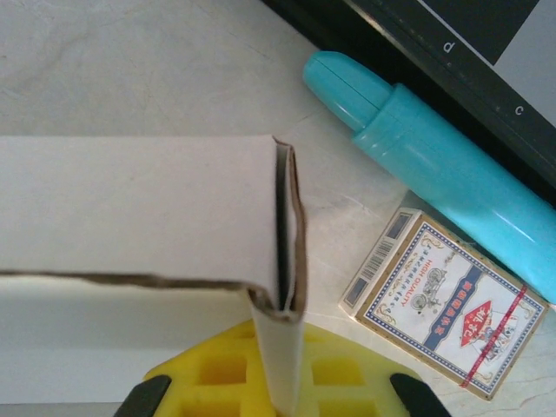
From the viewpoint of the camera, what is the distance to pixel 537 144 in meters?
0.138

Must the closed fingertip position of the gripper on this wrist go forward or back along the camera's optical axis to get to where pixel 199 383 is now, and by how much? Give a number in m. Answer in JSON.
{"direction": "back", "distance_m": 0.029}

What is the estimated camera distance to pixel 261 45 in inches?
6.18

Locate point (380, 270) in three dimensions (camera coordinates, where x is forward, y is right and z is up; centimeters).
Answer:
(15.7, 4.9, -2.8)

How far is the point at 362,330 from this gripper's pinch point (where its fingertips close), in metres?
0.098

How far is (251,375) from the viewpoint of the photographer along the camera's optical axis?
6.5 cm

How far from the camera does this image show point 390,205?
17.3 centimetres

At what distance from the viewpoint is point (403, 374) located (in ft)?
0.207

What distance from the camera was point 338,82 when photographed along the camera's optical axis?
14.0 centimetres

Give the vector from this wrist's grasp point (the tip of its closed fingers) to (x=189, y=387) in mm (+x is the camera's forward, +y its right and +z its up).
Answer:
(-33, -16, 3)

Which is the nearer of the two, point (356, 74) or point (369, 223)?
point (356, 74)

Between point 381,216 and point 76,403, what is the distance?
6.79 inches

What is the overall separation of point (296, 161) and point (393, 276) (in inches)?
2.76

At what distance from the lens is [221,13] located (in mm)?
153

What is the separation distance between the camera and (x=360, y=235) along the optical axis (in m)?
0.171

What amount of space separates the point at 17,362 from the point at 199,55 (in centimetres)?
15.7

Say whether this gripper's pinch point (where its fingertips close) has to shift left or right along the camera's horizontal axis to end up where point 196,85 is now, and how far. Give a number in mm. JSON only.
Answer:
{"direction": "left", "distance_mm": 36}

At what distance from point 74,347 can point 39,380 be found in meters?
0.024

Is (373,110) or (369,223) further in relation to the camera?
(369,223)

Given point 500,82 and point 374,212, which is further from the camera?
point 374,212

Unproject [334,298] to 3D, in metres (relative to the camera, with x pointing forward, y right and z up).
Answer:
(0.172, 0.030, -0.045)

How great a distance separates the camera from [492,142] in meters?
0.140

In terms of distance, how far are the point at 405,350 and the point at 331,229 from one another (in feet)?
0.218

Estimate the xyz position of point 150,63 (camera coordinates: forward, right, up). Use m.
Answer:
(0.150, -0.054, 0.064)

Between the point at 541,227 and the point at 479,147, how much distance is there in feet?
0.149
